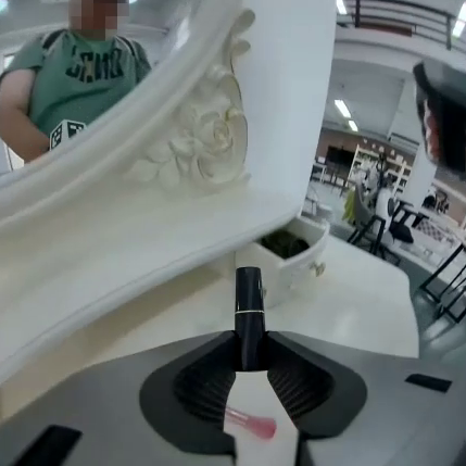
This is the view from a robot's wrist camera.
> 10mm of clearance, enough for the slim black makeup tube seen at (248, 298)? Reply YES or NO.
NO
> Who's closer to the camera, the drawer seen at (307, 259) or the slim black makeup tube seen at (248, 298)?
The slim black makeup tube is in front.
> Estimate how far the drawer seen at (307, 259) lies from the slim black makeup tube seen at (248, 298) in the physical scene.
Roughly 12.3cm.
